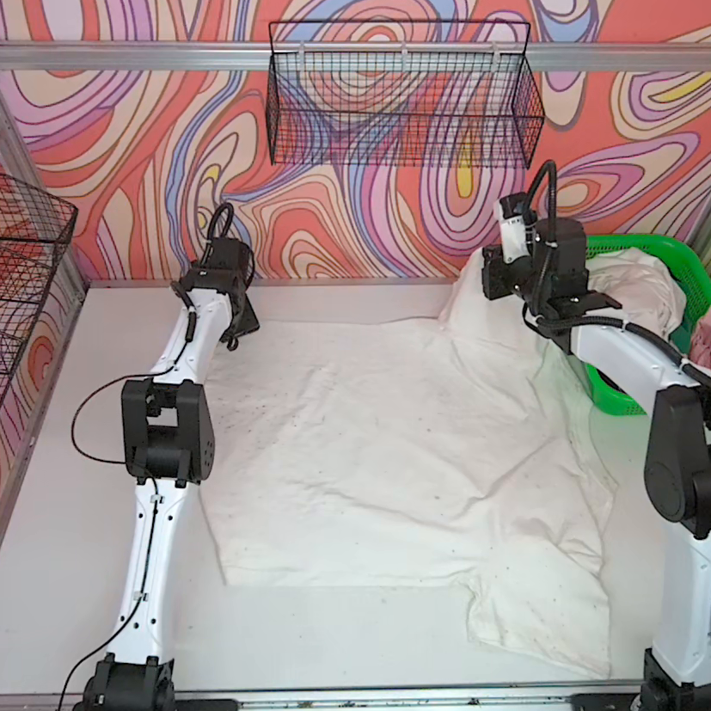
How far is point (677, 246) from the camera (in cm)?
119.4
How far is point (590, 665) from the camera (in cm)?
79.4
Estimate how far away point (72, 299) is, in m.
1.266
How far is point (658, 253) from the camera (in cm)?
117.9
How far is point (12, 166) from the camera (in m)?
1.041
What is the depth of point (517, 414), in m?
1.048
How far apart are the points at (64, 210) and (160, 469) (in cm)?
40.1
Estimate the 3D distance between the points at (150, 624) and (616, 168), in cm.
100.2
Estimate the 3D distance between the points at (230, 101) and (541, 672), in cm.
93.3
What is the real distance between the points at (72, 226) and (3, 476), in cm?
42.9
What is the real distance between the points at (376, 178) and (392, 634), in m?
0.734
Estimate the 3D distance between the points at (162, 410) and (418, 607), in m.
0.432
